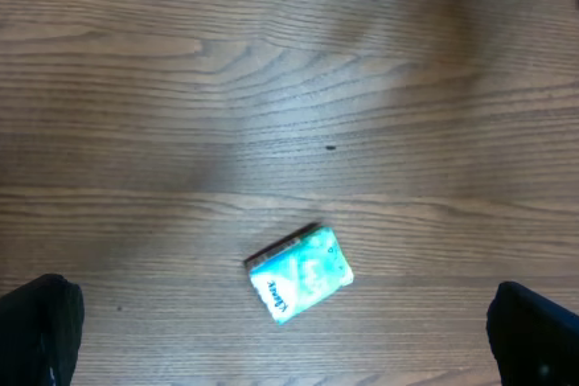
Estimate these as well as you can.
Judging by the image, how wide do you think the teal packet is? Reply in plain English. -> That'd be about 2.8 in.
Estimate the camera's range to the teal packet. Reply in plain English. -> That's 13.4 in.
